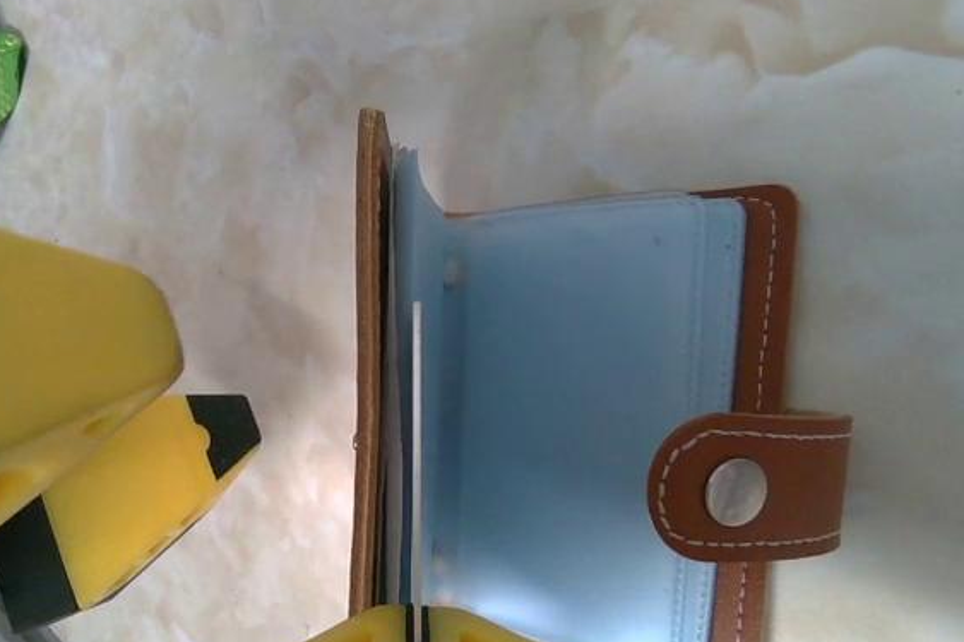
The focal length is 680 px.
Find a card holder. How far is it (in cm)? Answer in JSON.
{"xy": [605, 356], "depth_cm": 13.4}
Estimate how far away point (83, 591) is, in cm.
16.5
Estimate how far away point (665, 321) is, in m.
0.13
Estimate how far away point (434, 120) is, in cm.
17.6
